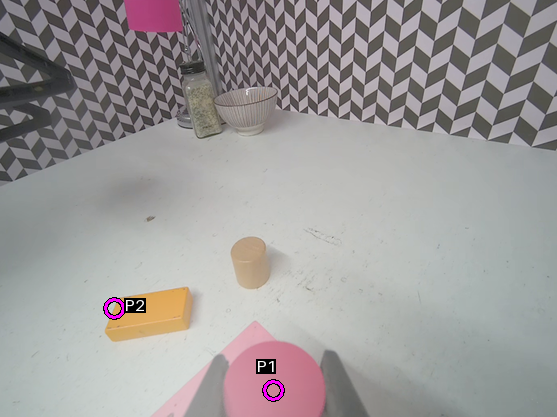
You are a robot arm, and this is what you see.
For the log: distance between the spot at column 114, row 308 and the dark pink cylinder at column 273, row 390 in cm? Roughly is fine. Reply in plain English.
Straight line: 18 centimeters.
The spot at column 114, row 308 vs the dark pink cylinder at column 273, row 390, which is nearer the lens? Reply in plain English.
That would be the dark pink cylinder at column 273, row 390.
